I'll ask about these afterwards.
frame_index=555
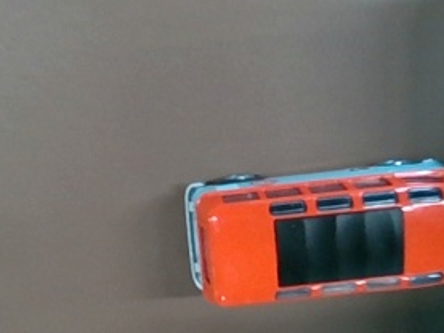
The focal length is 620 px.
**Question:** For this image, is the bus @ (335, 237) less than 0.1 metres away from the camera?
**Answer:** No.

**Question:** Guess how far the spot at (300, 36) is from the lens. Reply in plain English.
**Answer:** That's 0.288 metres.

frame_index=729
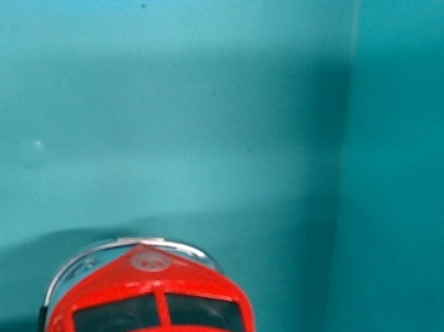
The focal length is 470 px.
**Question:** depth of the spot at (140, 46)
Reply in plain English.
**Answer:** 0.141 metres from the camera.

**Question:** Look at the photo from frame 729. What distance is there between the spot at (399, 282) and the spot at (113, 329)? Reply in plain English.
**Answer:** Estimated: 0.111 metres.

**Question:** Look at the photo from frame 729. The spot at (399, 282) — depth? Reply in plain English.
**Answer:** 0.167 metres from the camera.

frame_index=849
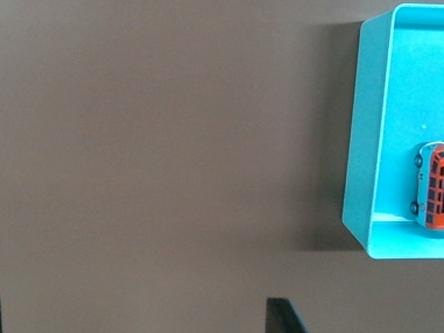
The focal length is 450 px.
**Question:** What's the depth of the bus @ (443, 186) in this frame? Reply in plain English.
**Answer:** Close to 0.665 metres.

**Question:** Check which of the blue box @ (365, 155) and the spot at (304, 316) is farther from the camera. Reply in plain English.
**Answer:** It would be the spot at (304, 316).

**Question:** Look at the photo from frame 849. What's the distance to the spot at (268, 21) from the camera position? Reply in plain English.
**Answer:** Maybe 0.626 metres.

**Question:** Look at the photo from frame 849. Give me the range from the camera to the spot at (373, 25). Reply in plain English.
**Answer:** Approximately 0.607 metres.

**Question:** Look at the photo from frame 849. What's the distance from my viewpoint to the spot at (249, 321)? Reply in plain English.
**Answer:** The depth is 0.721 metres.

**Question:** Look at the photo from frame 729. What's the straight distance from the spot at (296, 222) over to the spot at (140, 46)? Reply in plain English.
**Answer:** My estimate is 0.090 metres.

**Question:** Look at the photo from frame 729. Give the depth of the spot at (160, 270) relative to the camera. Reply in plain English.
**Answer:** It's roughly 0.112 metres from the lens.

